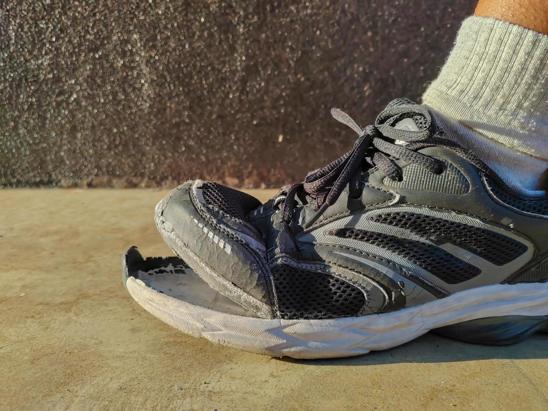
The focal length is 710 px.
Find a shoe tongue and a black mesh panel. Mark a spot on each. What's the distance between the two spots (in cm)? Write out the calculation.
Shoe tongue: pixel (406, 117), depth ~ 35.5 cm
Black mesh panel: pixel (456, 235), depth ~ 33.8 cm
Difference across the image ~ 6.2 cm
Depth difference = 35.5 - 33.8 = 1.7 cm
Straight-line distance = sqrt(difference across the image**2 + depth difference**2) = sqrt(6.2**2 + 1.7**2) = 6.4 cm
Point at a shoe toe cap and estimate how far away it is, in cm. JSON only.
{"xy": [218, 240], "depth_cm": 34.7}
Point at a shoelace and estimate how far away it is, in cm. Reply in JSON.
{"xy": [355, 162], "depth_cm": 35.4}
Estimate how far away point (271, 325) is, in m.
0.339
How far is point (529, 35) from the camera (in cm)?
33.3
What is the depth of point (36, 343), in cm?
35.3
